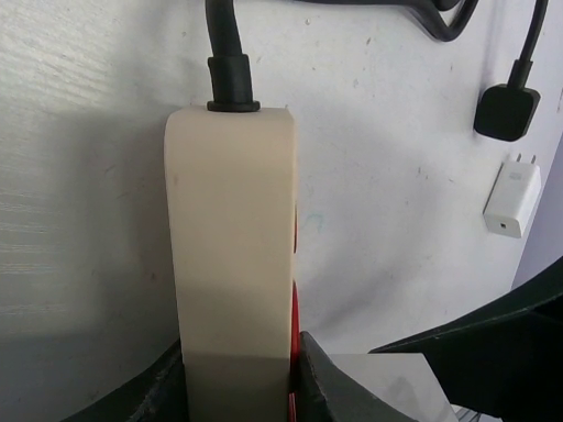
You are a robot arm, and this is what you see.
how long the small white charger is, in cm? Around 6.8 cm.
I'd like the distance from the camera to the small white charger. Use cm. Around 38.6 cm.
Length of the straight line joining the cream-coloured plastic socket strip at (229, 162) and the small white charger at (515, 192), in cm? Around 37.9 cm.
